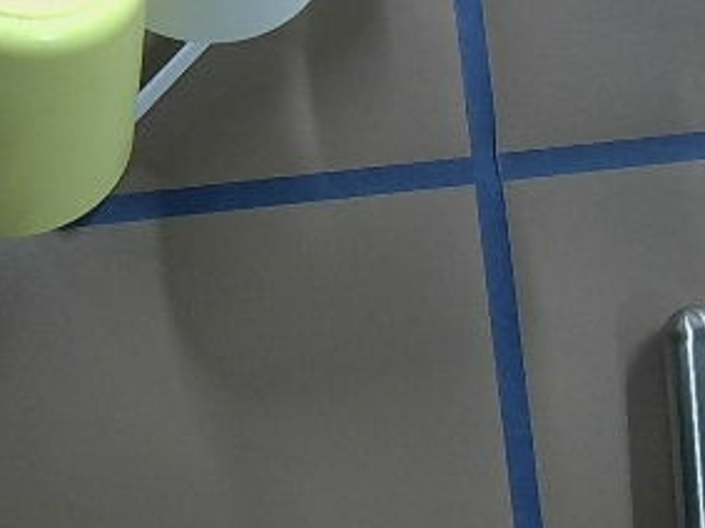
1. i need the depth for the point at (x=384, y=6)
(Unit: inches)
16.1
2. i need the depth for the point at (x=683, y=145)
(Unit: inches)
15.7
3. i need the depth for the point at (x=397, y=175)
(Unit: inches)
16.0
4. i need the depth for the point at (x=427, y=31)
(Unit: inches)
16.1
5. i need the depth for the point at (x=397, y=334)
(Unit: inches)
15.8
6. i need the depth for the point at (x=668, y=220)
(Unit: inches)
15.7
